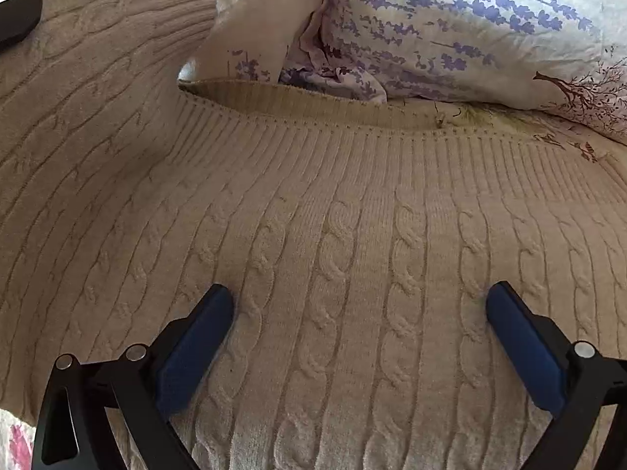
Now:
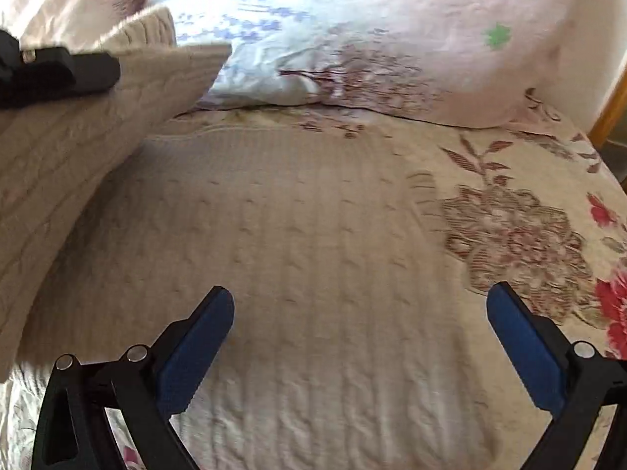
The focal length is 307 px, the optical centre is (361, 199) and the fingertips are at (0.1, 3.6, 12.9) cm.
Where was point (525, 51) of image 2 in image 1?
out of view
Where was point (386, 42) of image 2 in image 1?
out of view
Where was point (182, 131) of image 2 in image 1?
[408, 126]
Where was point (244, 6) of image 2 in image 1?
out of view
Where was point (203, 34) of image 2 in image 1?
[457, 5]
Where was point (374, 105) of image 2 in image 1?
[599, 125]
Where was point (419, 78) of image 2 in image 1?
out of view
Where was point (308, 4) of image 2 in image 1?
[594, 13]
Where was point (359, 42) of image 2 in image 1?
[623, 67]
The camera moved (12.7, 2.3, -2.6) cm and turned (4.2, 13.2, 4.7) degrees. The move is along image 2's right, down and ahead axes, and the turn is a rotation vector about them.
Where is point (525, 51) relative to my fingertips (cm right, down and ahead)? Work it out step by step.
In image 1: out of view, so can't triangulate
Estimated depth ≈ 20.0 cm
Right of the camera ≈ 13.3 cm
Down from the camera ≈ -11.9 cm
Offset = (right, down, depth) - fingertips = (13.3, -11.9, 20.0) - (0.1, 3.6, 12.9) = (13.2, -15.5, 7.1) cm
Between the fingers? no
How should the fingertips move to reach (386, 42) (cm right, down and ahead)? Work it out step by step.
In image 1: out of view, so can't triangulate
Estimated depth ≈ 19.3 cm
Right of the camera ≈ 1.7 cm
Down from the camera ≈ -10.9 cm
Offset = (right, down, depth) - fingertips = (1.7, -10.9, 19.3) - (0.1, 3.6, 12.9) = (1.6, -14.5, 6.4) cm
Between the fingers? no
